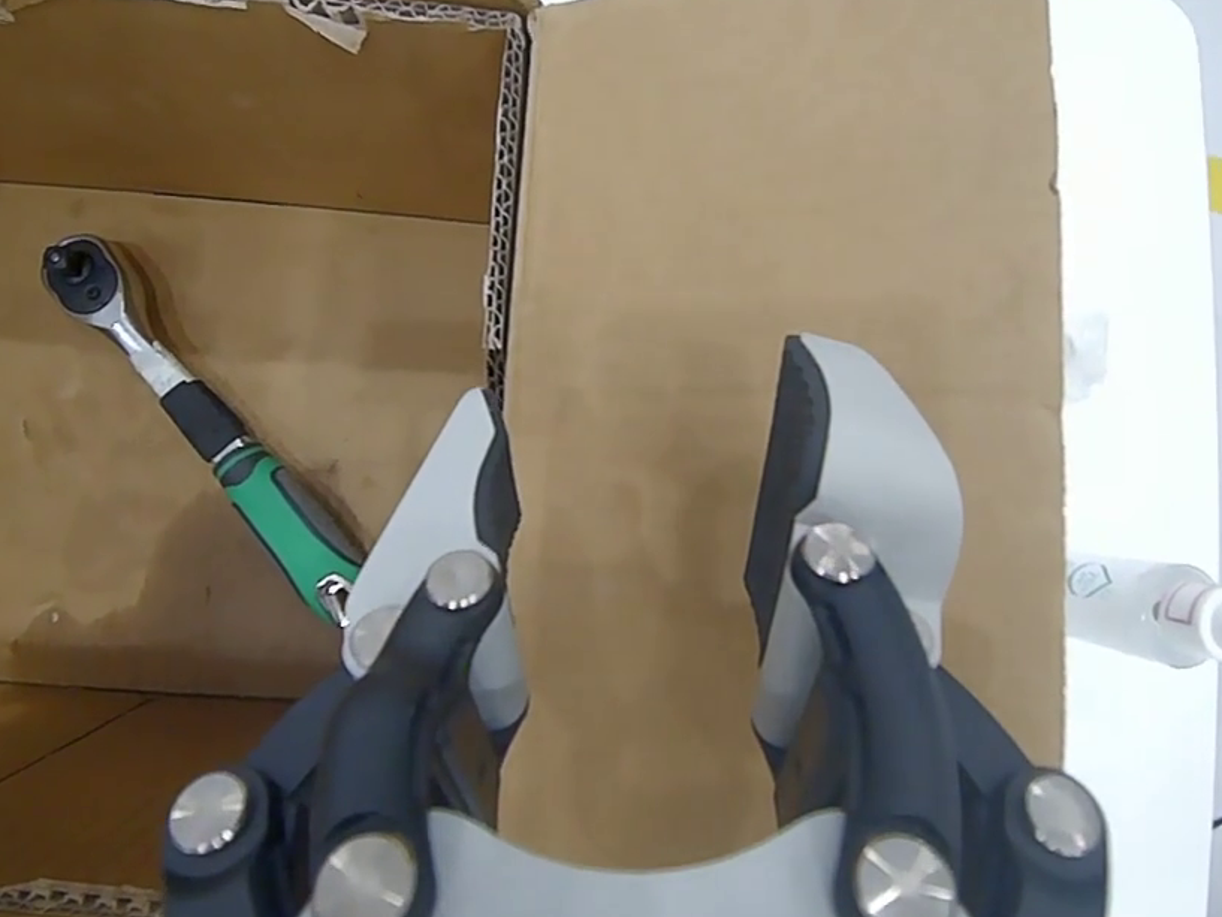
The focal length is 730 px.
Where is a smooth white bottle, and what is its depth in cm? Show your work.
Pixel: (1159, 612)
Edges: (1181, 666), (1192, 567)
Size in the image = sqrt((1192 - 1181)^2 + (666 - 567)^2) = 100 px
Physical size ≈ 3.6 cm
Distance from the camera = focal length * physical size / size in the image = 730 * 3.6 / 100 = 26.3 cm
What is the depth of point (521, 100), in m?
0.193
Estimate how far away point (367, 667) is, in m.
0.079
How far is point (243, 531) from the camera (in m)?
0.317
